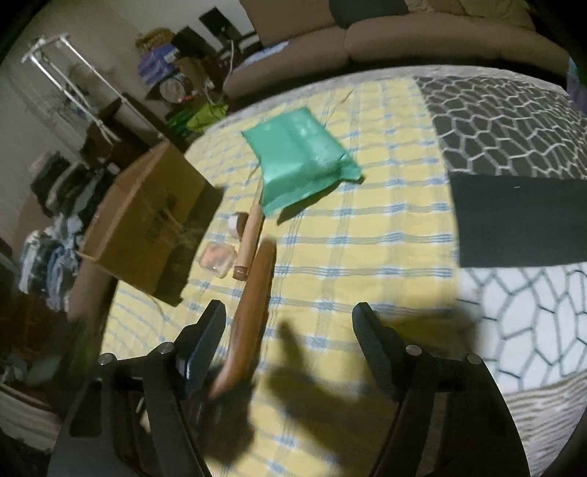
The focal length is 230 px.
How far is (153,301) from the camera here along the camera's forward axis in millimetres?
273

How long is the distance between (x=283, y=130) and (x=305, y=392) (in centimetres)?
24.6

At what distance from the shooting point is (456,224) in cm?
14.1

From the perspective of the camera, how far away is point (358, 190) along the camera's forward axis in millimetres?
201

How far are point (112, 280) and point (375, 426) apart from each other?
92.8 centimetres

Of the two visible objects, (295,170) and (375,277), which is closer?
(375,277)

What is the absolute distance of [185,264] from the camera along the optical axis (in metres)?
0.247

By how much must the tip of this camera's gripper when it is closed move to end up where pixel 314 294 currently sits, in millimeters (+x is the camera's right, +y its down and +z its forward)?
(20, 3, 45)

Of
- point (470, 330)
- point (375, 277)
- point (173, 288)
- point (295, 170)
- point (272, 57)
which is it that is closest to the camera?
point (470, 330)

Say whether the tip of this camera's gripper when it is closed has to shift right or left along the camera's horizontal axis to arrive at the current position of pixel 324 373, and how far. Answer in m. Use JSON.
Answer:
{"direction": "right", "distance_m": 0.025}

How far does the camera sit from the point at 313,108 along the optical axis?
31.3 cm

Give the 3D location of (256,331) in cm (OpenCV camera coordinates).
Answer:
(-2.5, 6.9, 16.9)

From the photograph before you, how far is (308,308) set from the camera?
0.560ft

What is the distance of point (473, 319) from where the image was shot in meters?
0.107

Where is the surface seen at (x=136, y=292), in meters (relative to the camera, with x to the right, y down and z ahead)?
(-0.254, 0.082, 0.311)

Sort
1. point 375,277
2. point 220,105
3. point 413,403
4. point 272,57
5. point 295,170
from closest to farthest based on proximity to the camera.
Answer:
1. point 413,403
2. point 375,277
3. point 295,170
4. point 272,57
5. point 220,105

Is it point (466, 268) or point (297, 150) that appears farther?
point (297, 150)

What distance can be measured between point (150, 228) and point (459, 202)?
0.294 meters

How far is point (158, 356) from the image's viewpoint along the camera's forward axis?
66mm

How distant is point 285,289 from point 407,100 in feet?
0.944

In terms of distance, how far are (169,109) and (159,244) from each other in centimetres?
182.9

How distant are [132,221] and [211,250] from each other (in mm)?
93

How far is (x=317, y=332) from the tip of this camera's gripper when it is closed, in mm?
46

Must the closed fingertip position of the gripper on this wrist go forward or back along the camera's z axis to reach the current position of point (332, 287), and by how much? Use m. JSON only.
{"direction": "forward", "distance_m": 0.040}

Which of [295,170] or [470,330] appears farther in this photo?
[295,170]

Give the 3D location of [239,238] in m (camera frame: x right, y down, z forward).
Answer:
(-0.051, -0.005, 0.234)

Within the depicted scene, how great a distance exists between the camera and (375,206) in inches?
7.25
